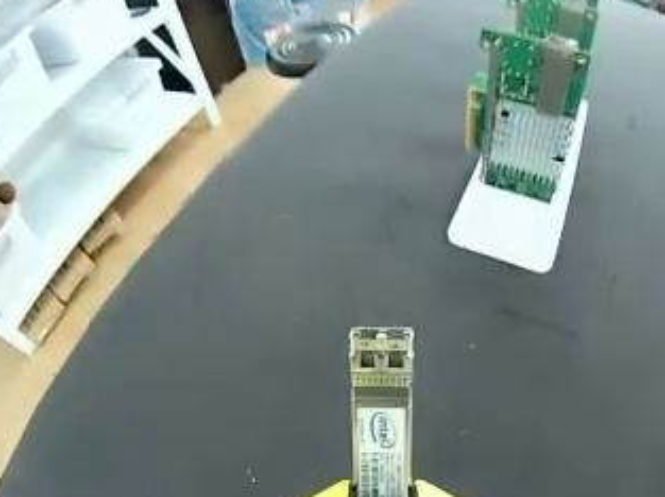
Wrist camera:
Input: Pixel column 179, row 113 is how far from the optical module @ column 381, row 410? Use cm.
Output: 170.1
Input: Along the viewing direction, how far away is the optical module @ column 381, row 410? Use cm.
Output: 10.4
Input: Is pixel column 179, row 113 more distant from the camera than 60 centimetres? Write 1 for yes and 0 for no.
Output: 1
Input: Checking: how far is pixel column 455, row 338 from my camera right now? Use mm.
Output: 274
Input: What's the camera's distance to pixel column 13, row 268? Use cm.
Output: 117.1
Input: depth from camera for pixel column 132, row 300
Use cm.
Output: 34.1
